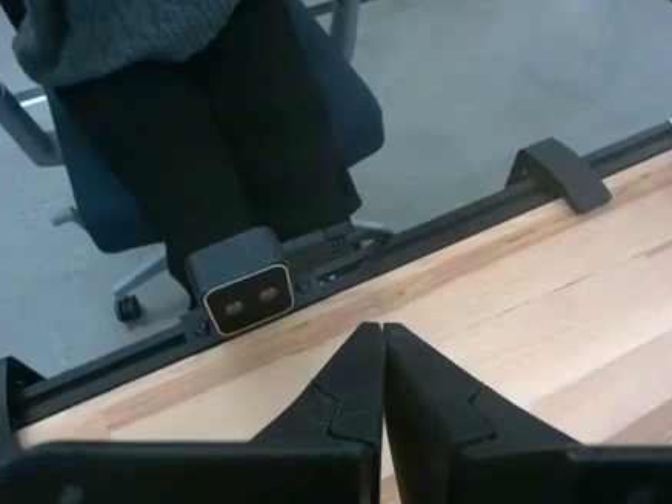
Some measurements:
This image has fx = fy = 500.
How far is the surface at (240, 375) from the surface at (626, 432) in cm?

19.5 cm

Find the depth of the surface at (465, 412). (Unit: cm)

6.6 cm

What distance is the surface at (592, 69) from the camera at in cm?

161.5 cm

Now determine: the surface at (254, 252) or the surface at (454, 297), which is farther from the camera?

The surface at (454, 297)

Do you think the surface at (626, 432) or the surface at (585, 53) is closer to the camera?

The surface at (626, 432)

Estimate the distance between the camera and the surface at (240, 375). (Unit: cm)

26.2 cm

The surface at (254, 252) from the surface at (465, 412), distance in cm?

18.4 cm

From the surface at (585, 53), how far is the surface at (592, 69) in cm?

8.2 cm

